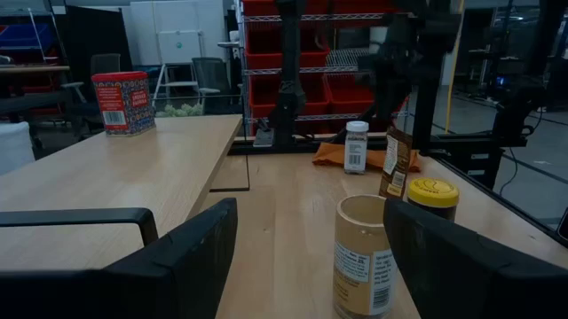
the yellow lid left/right of gripper: right
the yellow lid approach depth from fingertips: 0.167 meters
